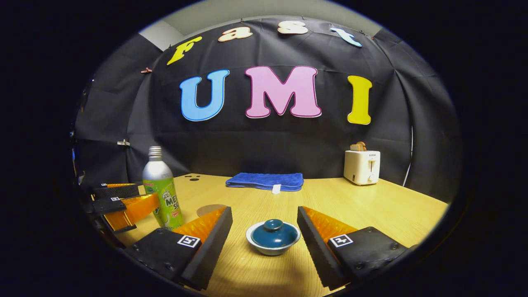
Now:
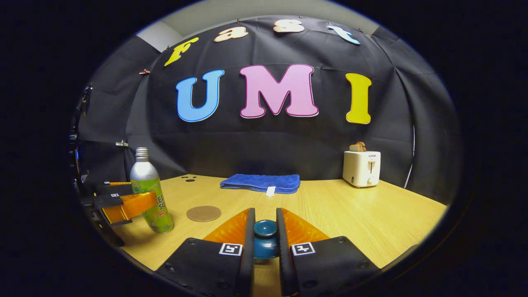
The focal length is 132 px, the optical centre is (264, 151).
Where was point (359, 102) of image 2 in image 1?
[360, 103]
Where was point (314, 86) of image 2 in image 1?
[317, 87]
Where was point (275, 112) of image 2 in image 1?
[280, 112]
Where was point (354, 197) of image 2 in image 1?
[356, 194]
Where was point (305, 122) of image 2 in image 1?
[309, 123]
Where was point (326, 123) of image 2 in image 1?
[328, 124]
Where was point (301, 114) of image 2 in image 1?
[305, 115]
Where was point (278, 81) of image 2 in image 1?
[282, 82]
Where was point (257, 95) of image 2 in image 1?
[262, 96]
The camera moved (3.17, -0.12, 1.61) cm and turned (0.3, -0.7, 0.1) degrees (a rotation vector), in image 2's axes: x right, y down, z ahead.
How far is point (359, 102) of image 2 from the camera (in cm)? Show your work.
In image 1: (360, 103)
Lens distortion: too large to triangulate
Depth by eye ≈ 50.7 cm
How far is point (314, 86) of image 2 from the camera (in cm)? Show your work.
In image 1: (317, 87)
Lens distortion: too large to triangulate
Depth by eye ≈ 54.1 cm
